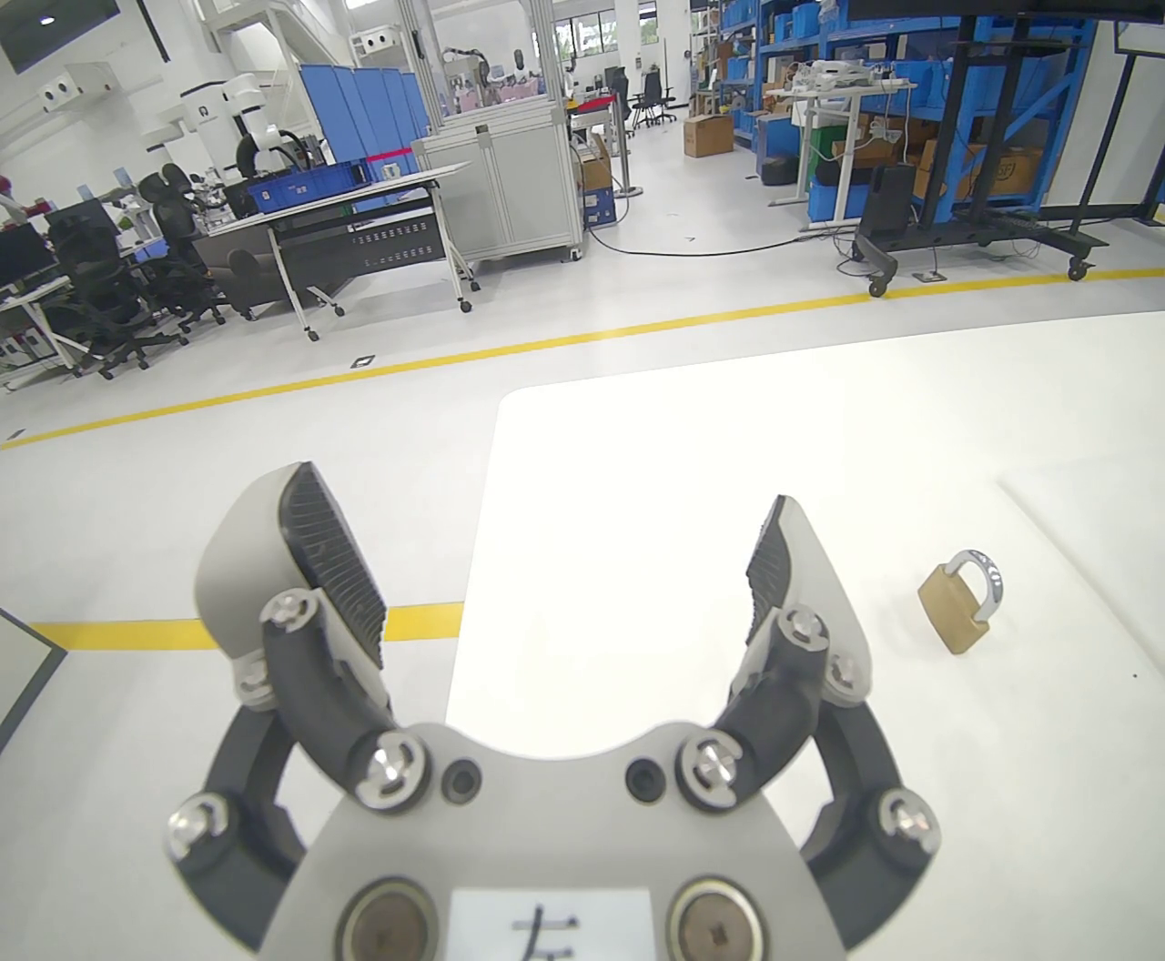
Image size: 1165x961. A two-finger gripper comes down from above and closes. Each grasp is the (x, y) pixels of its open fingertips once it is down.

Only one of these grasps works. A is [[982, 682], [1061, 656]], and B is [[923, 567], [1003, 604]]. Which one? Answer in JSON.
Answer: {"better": "B", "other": "misses"}

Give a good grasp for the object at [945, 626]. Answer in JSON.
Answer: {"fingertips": [[924, 534], [1009, 664]]}

